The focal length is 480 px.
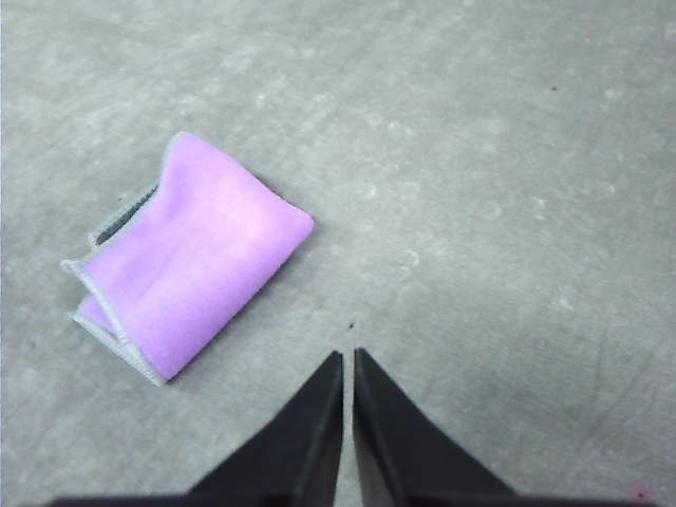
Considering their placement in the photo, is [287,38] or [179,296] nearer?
[179,296]

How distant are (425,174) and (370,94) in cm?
10.0

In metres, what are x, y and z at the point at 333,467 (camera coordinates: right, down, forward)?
(-0.003, 0.043, 0.097)

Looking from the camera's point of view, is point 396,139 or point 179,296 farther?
point 396,139

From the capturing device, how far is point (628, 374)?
240 mm

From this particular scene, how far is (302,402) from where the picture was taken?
0.095 m

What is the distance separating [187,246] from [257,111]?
154 mm

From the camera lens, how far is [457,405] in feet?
0.802

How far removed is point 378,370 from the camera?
11.2 centimetres

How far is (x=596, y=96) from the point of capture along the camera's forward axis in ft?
1.145

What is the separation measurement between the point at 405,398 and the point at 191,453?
19.7 centimetres

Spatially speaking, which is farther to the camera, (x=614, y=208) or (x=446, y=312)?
(x=614, y=208)

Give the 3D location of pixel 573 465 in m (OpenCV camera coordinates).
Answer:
(0.104, 0.099, 0.222)

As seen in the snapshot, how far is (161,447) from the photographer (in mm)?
257

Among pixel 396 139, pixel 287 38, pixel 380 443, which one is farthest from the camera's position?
pixel 287 38

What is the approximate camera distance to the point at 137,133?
1.340 ft

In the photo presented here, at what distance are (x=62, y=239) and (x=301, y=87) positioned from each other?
0.729 ft

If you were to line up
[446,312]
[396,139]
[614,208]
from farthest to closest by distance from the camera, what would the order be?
[396,139] > [614,208] > [446,312]

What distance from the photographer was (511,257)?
0.940 ft

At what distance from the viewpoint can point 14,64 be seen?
19.97 inches

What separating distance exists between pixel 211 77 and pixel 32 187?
177mm

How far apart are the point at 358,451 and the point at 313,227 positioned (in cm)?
22.3

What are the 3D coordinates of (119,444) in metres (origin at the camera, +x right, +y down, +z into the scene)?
(-0.124, 0.105, 0.261)
